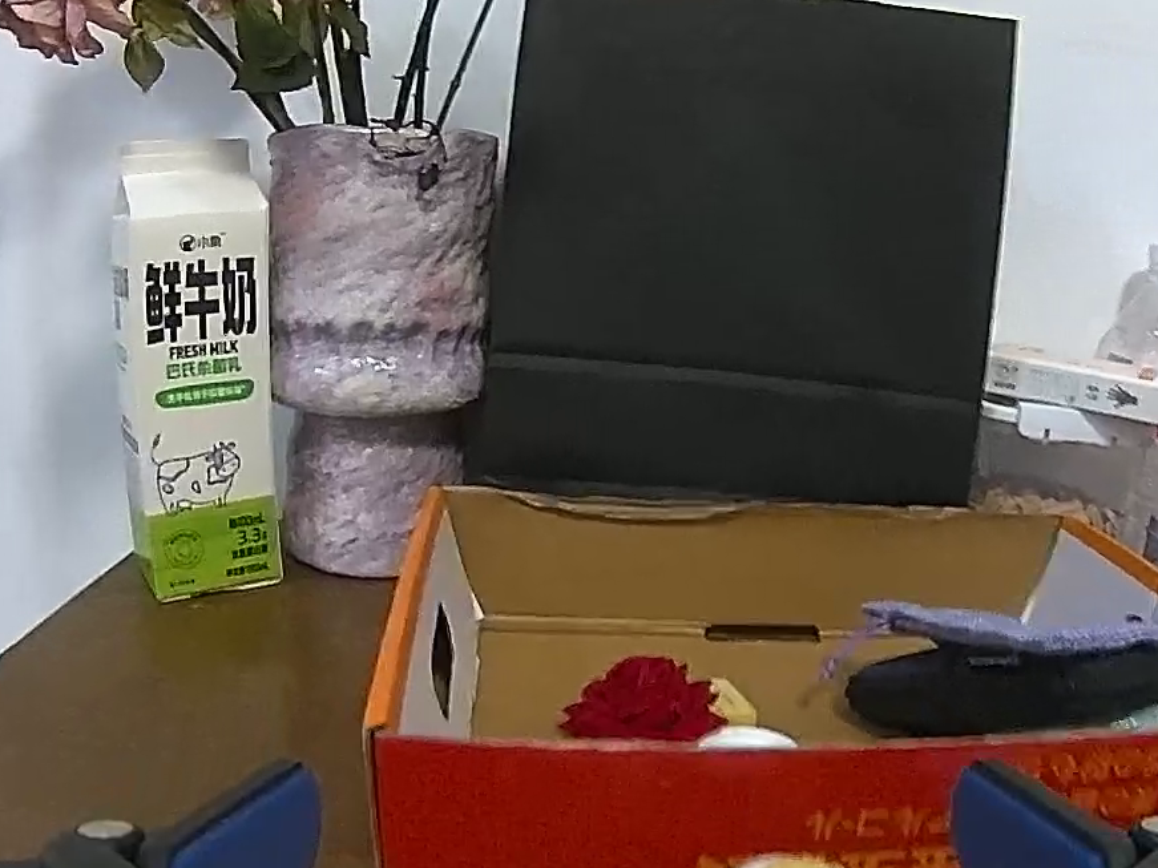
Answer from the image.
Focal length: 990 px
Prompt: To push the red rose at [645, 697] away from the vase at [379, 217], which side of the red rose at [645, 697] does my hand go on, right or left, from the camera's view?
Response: Left

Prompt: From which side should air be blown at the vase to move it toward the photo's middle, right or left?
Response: Left

